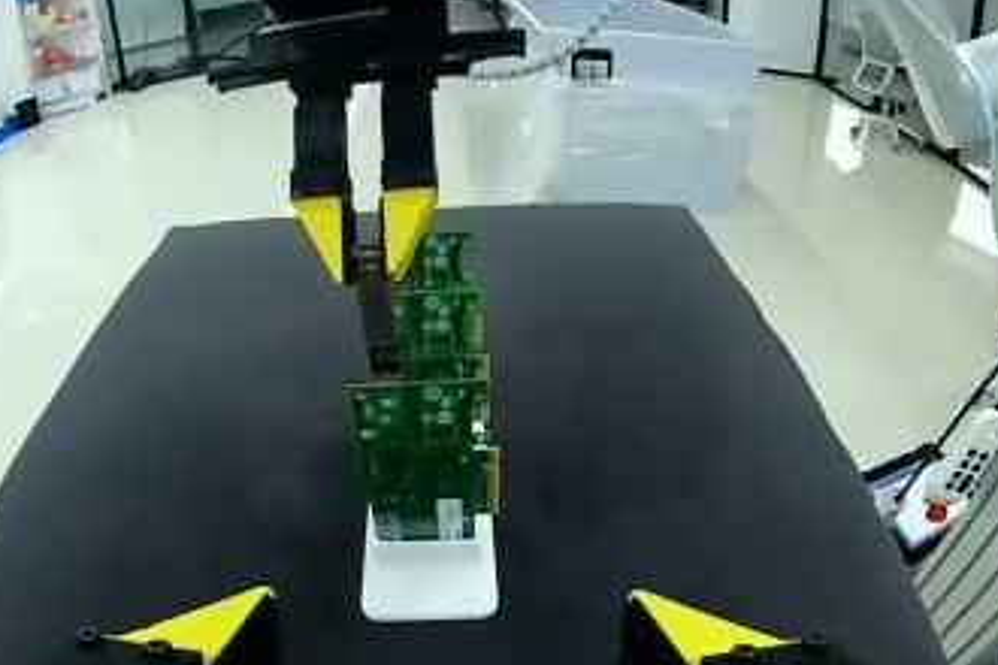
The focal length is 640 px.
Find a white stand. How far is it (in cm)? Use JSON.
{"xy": [412, 578], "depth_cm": 36.7}
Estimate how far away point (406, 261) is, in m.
0.253
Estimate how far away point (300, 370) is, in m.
0.539
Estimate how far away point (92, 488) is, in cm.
42.5
